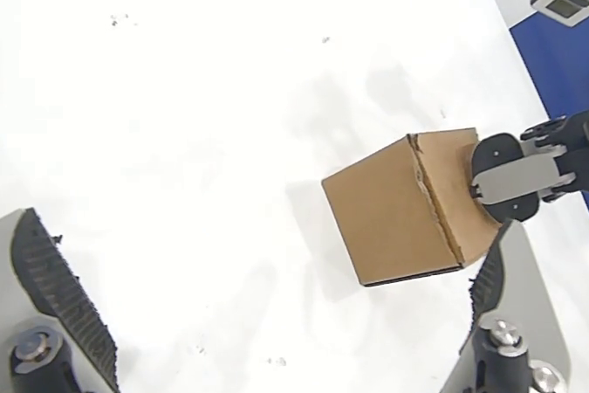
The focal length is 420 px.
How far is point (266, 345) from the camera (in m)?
0.239
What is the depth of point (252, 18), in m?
0.309
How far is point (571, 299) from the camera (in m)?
0.507
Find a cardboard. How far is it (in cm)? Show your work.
Pixel: (405, 211)
Edges: (395, 141), (426, 275)
Apparent size = sqrt((426 - 395)^2 + (275 - 141)^2) = 138 px
Actual size ≈ 8.5 cm
Depth = focal length * actual size / apparent size = 420 * 8.5 / 138 = 25.9 cm
